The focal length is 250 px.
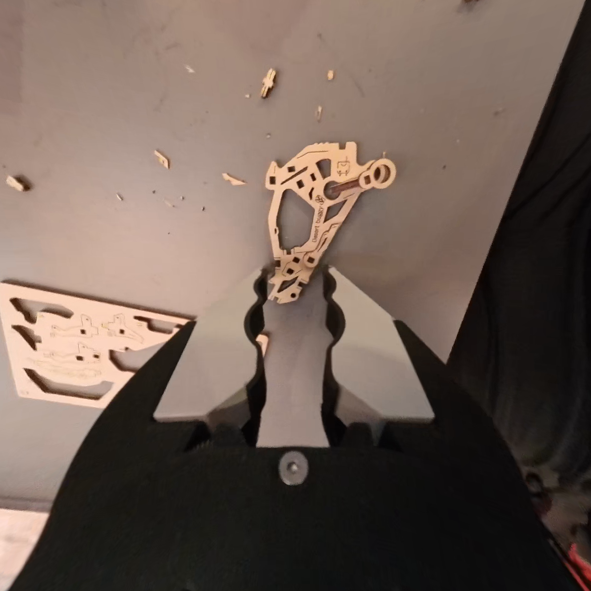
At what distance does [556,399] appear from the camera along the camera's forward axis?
0.655 ft

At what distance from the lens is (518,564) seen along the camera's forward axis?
1.52 inches

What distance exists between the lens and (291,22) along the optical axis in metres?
0.11

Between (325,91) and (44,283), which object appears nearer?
(325,91)

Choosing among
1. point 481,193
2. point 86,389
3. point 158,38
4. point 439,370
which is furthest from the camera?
point 86,389

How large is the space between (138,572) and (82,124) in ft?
0.56

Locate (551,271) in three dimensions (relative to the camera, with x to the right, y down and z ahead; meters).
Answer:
(0.180, -0.017, 0.174)

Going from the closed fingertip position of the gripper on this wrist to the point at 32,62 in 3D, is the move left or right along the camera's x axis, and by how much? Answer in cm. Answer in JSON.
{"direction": "left", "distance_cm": 11.9}

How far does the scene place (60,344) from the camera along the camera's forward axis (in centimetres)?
16.5

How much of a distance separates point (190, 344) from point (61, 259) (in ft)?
0.42

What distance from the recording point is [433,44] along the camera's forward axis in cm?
11.4

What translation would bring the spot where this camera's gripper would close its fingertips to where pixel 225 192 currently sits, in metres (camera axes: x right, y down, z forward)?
(-0.038, -0.041, -0.015)

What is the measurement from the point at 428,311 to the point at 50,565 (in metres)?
0.19

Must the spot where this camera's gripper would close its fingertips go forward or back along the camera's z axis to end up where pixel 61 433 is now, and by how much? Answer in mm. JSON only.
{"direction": "forward", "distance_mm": 48}

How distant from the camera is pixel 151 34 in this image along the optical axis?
110 millimetres

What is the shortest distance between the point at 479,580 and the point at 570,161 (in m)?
0.22

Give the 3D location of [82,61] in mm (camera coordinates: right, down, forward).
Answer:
(-97, -106, 113)

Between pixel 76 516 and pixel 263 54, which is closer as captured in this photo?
pixel 76 516

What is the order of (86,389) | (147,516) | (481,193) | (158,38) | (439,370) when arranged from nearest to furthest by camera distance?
1. (147,516)
2. (439,370)
3. (158,38)
4. (481,193)
5. (86,389)

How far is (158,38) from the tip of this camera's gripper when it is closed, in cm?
12.4

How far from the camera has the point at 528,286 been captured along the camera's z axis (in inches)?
7.05

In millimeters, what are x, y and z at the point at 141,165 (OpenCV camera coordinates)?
(-81, -68, 130)

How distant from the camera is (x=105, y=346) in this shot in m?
0.17

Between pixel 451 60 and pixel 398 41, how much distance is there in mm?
27

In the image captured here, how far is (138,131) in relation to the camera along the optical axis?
124mm

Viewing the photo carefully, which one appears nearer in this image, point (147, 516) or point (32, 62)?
point (147, 516)

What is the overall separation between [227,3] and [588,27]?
172 millimetres
